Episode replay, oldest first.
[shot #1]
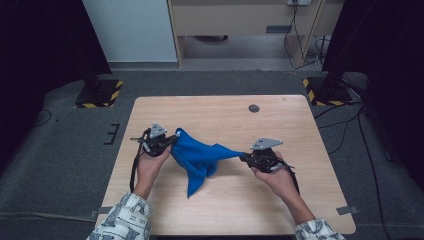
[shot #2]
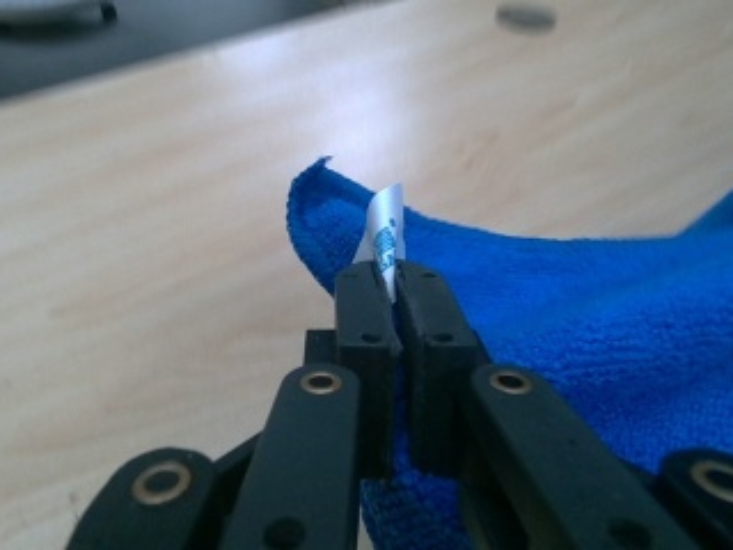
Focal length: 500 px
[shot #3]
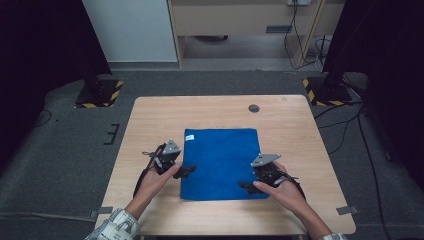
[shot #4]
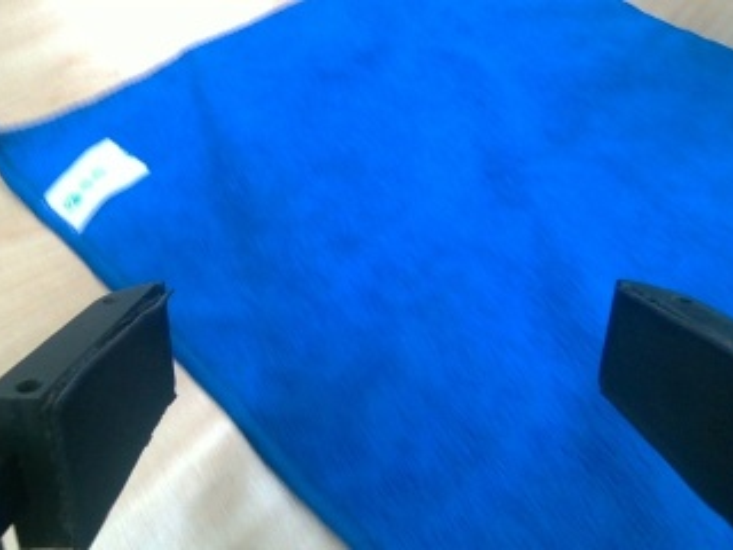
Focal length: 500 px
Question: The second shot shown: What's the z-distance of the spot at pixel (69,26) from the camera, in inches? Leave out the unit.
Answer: 61.3

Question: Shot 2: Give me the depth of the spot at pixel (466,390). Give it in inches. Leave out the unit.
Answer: 2.9

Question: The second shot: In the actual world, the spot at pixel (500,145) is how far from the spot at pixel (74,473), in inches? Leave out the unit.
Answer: 10.4

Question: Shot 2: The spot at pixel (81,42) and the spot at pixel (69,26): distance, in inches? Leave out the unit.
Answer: 5.2

